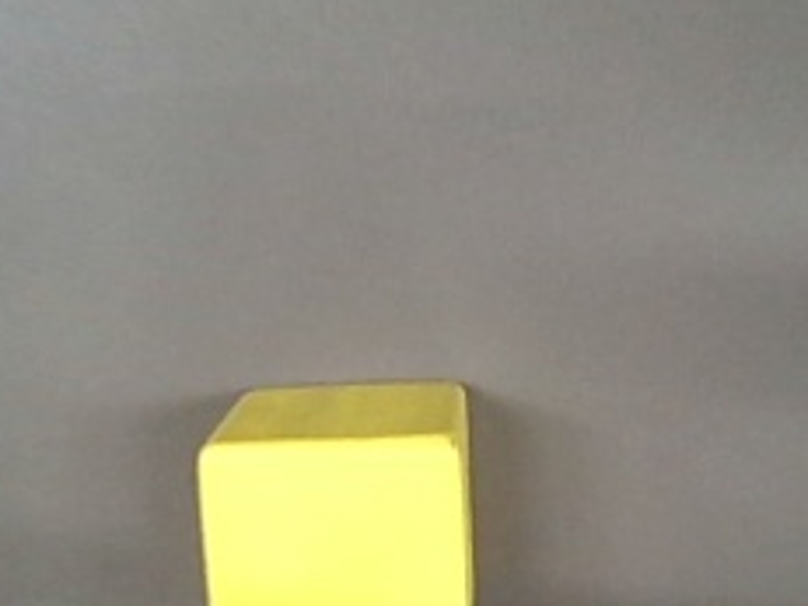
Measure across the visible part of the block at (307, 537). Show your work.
True span ≈ 5.2 cm
Endpoints: (202, 541), (474, 532)
Span in pixels = √((474 − 202)² + (541 − 532)²) = 272 px
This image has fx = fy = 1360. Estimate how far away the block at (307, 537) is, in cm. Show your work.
Depth = focal length × true span ÷ span in pixels = 1360 × 5.2 ÷ 272 = 26.0 cm
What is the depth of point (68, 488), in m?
0.309
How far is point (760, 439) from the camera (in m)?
0.297
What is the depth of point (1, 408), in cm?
30.6
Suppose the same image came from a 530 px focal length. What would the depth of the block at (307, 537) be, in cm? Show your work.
Depth = focal length × true span ÷ span in pixels = 530 × 5.2 ÷ 272 = 10.1 cm
